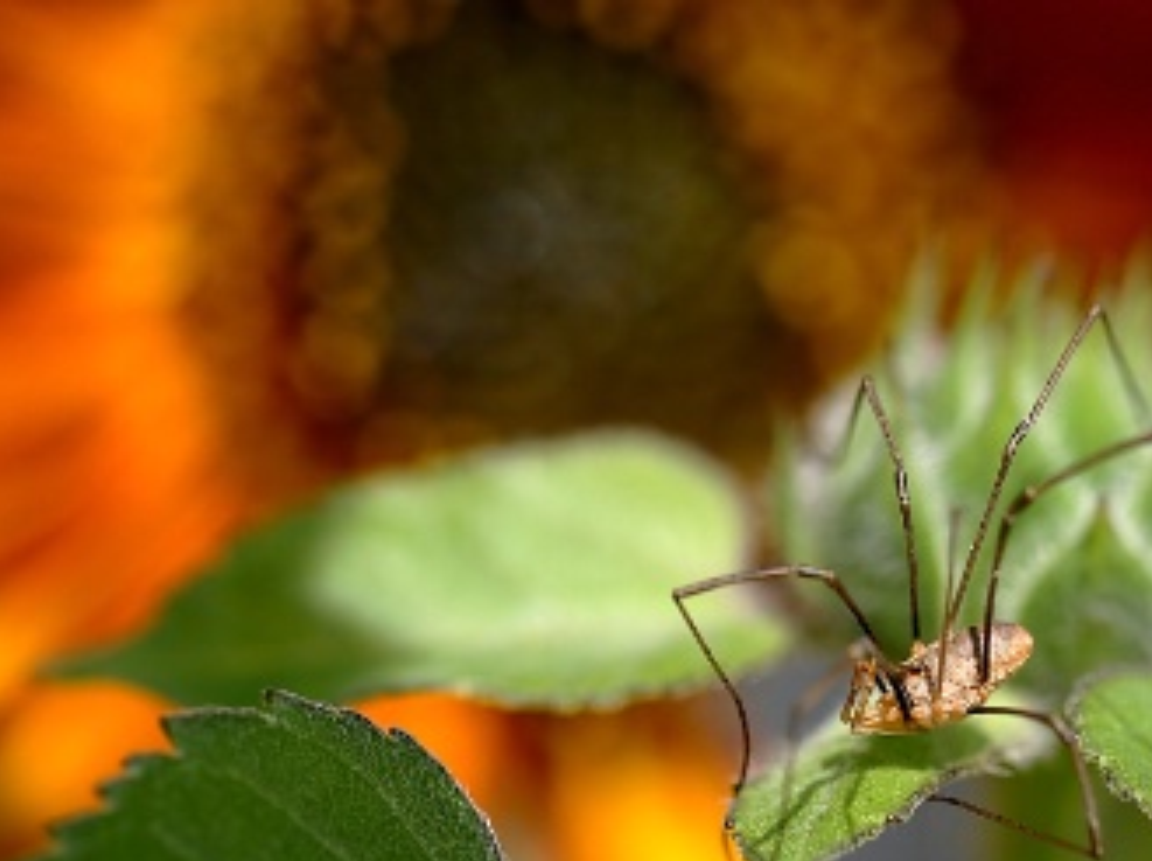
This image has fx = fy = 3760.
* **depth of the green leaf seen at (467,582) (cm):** 13.4
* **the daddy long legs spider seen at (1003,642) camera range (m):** 0.125
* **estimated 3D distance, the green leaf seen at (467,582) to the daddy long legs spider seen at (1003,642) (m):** 0.021
